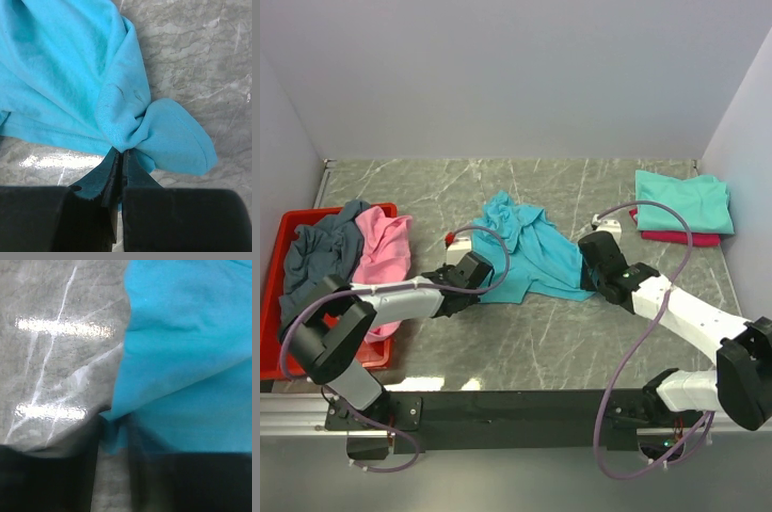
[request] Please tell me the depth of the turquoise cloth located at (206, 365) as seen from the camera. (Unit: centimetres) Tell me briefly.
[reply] It's 14.2 centimetres away.
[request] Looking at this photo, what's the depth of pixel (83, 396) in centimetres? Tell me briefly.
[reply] It's about 15.1 centimetres away.
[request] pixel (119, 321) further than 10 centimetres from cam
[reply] Yes
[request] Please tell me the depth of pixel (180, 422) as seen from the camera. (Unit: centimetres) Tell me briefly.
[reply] I'd estimate 15.0 centimetres.
